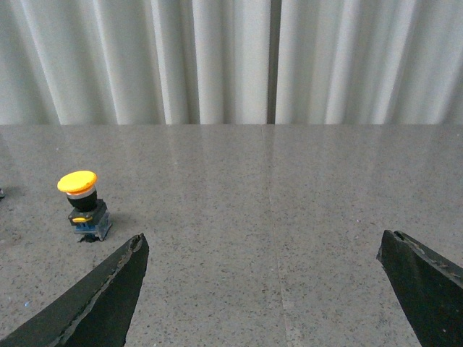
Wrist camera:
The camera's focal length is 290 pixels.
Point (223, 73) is 4 inches above the table.
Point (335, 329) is 0 inches above the table.
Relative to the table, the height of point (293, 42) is 7 inches.
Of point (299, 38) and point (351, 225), point (351, 225) is lower.
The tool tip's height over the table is 6 inches.
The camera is 9 inches above the table.
